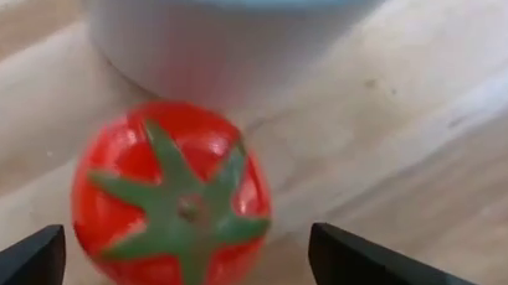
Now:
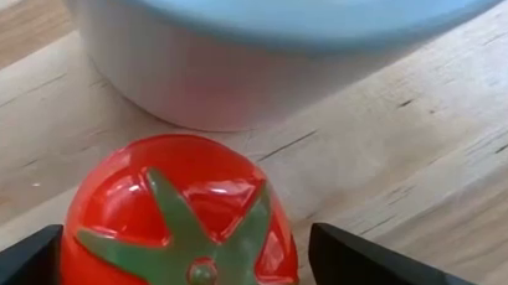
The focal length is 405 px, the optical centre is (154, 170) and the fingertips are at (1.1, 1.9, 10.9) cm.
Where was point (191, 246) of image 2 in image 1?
[181, 184]
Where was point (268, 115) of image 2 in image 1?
[251, 87]
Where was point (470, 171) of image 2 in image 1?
[426, 143]
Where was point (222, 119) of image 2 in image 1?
[212, 94]
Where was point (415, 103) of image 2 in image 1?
[378, 84]
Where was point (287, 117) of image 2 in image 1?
[268, 93]
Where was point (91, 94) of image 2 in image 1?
[96, 75]
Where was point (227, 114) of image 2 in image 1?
[216, 88]
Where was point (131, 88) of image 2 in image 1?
[132, 65]
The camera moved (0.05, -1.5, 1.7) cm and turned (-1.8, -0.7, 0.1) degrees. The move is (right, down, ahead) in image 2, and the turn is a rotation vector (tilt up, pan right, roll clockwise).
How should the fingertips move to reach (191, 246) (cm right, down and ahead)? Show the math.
Same point in image 1: (181, 184)
Lens distortion: small
Without the rotation = (181, 184) rotated by (1.8, 0.7, -0.1) degrees = (186, 171)
Parallax in y = 171 - 246 = -75 px
Pixels from centre = 171 - 170 = 1 px
Depth = (focal length * move down - pixels from centre * move ahead) / parallax = (405 * (-1.5) - 1 * 1.7) / (-75) = (-607.5 - 1.7) / (-75) = -609.2 / (-75) = 8.1 cm
Right of the camera = (x - centre x) * depth / focal length = (191 - 154) * 8.1 / 405 = 0.7 cm
Down from the camera = (y - centre y) * depth / focal length = (246 - 170) * 8.1 / 405 = 1.5 cm
Offset = (right, down, depth) - fingertips = (0.7, 1.5, 8.1) - (1.1, 1.9, 10.9) = (-0.4, -0.4, -2.8) cm
Between the fingers? maybe
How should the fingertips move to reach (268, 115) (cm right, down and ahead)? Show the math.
Same point in image 1: (251, 87)
Lens distortion: small
Without the rotation = (251, 87) rotated by (1.8, 0.7, -0.1) degrees = (257, 73)
Parallax in y = 73 - 115 = -42 px
Pixels from centre = 73 - 170 = -97 px
Depth = (focal length * move down - pixels from centre * move ahead) / parallax = (405 * (-1.5) - (-97) * 1.7) / (-42) = (-607.5 - (-164.9)) / (-42) = -442.6 / (-42) = 10.5 cm
Right of the camera = (x - centre x) * depth / focal length = (268 - 154) * 10.5 / 405 = 3.0 cm
Down from the camera = (y - centre y) * depth / focal length = (115 - 170) * 10.5 / 405 = -1.4 cm
Offset = (right, down, depth) - fingertips = (3.0, -1.4, 10.5) - (1.1, 1.9, 10.9) = (1.9, -3.3, -0.4) cm
Between the fingers? no
